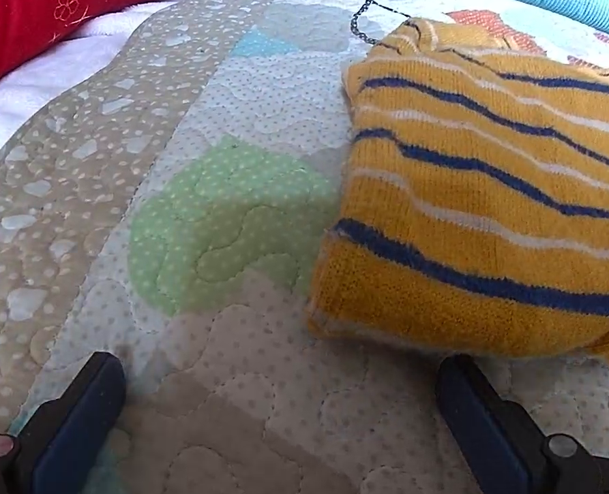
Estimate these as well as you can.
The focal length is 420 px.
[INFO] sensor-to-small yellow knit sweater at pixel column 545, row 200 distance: 11.5 cm.
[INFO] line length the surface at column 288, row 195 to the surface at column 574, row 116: 13.0 cm.
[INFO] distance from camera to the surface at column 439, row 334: 8.9 cm.
